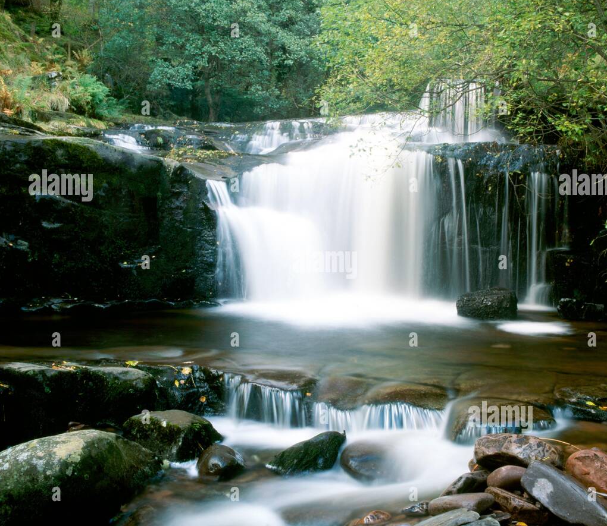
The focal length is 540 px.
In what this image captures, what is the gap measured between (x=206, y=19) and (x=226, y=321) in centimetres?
1702

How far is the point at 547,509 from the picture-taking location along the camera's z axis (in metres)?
4.02

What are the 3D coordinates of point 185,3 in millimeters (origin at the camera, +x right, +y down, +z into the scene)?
(-4725, -10397, 22616)

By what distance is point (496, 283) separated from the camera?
13.0m

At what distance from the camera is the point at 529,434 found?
567 cm

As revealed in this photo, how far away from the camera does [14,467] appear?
4364 mm

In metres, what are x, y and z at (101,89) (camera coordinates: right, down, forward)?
(-6.88, -5.91, 19.18)

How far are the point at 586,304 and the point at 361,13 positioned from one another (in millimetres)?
8222

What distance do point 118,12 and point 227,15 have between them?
4.48m

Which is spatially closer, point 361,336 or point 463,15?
point 361,336

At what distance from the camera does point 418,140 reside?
16964 millimetres

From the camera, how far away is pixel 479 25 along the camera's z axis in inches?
410

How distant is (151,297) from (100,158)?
318 cm

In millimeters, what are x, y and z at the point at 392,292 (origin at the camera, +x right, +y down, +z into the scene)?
(2265, 763, 13704)

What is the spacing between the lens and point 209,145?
16737 millimetres

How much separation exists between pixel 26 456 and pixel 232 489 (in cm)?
179

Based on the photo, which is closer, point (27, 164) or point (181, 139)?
point (27, 164)

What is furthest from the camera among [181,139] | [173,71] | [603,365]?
[173,71]

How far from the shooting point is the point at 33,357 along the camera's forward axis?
7.43 metres

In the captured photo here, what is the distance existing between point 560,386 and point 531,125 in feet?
20.5

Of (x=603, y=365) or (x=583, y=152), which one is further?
(x=583, y=152)

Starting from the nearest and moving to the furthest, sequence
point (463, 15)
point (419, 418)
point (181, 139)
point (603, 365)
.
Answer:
1. point (419, 418)
2. point (603, 365)
3. point (463, 15)
4. point (181, 139)

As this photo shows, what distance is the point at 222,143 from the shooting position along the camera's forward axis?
17951mm
